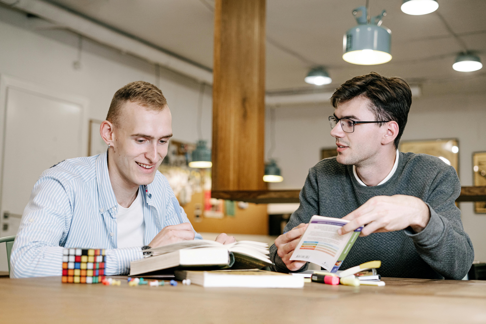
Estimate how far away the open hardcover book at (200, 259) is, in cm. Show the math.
Edge pixels: (133, 261), (269, 253)
Real size ≈ 35.3 cm
Size in the image = sqrt((269 - 133)^2 + (261 - 253)^2) = 136 px
Focal length ≈ 440 px
Distance = focal length * real size / size in the image = 440 * 35.3 / 136 = 114.2 cm
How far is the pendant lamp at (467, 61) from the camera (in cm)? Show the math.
Edge pixels: (452, 65), (482, 65)
Real size ≈ 36.1 cm
Size in the image = 482 - 452 = 30 px
Distance = focal length * real size / size in the image = 440 * 36.1 / 30 = 529.5 cm
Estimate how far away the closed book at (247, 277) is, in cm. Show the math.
Edge pixels: (175, 277), (303, 279)
Real size ≈ 30.2 cm
Size in the image = sqrt((303 - 175)^2 + (279 - 277)^2) = 128 px
Distance = focal length * real size / size in the image = 440 * 30.2 / 128 = 103.8 cm
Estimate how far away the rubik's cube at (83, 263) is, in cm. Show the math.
Edge pixels: (62, 265), (105, 265)
Real size ≈ 10.9 cm
Size in the image = 105 - 62 = 43 px
Distance = focal length * real size / size in the image = 440 * 10.9 / 43 = 111.5 cm
